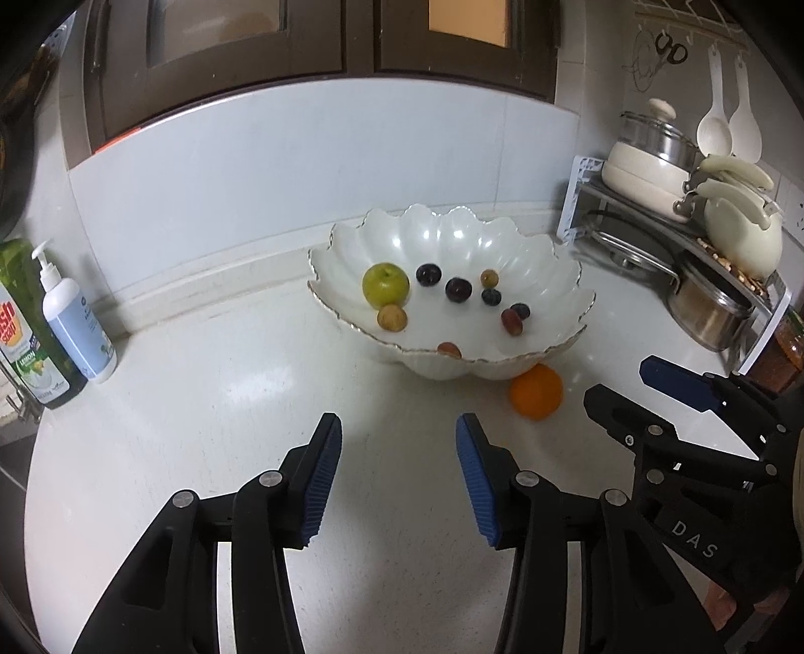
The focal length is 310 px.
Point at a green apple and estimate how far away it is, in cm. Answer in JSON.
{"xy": [386, 284], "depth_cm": 29.6}
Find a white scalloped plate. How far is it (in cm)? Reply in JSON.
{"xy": [540, 275], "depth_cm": 33.1}
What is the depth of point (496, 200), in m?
0.448
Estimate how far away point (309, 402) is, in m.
0.251
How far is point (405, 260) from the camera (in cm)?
38.6
